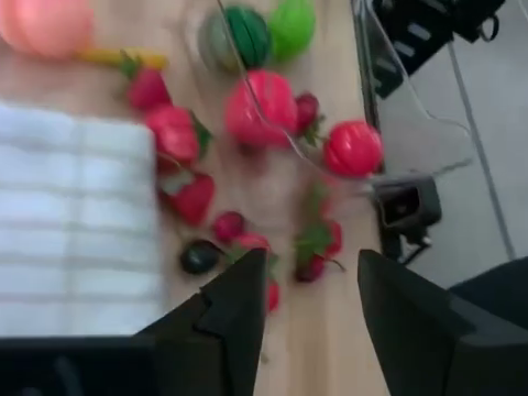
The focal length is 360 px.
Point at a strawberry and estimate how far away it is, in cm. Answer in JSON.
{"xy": [186, 187], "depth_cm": 23.3}
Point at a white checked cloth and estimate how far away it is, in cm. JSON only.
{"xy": [44, 257], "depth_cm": 18.2}
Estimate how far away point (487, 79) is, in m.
2.890
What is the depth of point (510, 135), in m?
2.654
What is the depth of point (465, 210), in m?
2.024
